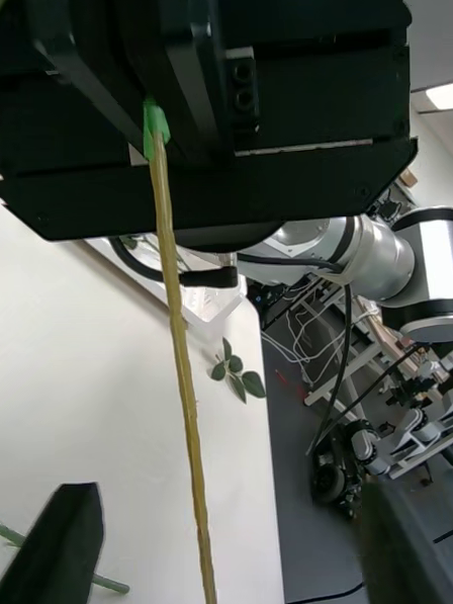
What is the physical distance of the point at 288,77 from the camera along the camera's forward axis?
10.1 cm

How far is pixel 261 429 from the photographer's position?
65.9cm

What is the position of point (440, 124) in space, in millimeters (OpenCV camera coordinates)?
(2415, -2005, 4394)

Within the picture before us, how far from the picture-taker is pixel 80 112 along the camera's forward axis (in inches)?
4.14

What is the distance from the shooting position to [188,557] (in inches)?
15.25

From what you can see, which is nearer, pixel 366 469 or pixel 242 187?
pixel 242 187

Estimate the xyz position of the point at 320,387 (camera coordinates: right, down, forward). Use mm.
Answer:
(685, 631, 2909)

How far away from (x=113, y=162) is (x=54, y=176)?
1.6 centimetres

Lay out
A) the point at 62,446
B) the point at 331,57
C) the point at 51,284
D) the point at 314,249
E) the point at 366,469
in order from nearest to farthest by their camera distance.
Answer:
the point at 331,57 → the point at 314,249 → the point at 62,446 → the point at 51,284 → the point at 366,469

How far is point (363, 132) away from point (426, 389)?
2263 mm

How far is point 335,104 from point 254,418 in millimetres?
615

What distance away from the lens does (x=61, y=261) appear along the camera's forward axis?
22.60 inches

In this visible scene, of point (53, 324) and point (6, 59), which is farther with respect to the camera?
point (53, 324)

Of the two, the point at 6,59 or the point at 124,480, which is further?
the point at 124,480

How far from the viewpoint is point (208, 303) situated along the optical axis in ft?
2.557

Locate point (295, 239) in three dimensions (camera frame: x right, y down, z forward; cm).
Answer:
(5.4, -4.9, 31.0)

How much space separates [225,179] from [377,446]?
2.530m

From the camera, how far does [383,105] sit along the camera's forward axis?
0.102 meters

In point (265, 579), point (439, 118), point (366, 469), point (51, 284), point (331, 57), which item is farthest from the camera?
point (439, 118)

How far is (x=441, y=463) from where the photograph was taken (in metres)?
3.771

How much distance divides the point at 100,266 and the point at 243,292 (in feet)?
0.807

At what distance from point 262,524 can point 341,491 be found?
5.799 ft

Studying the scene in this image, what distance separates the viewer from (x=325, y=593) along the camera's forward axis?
65.17 inches
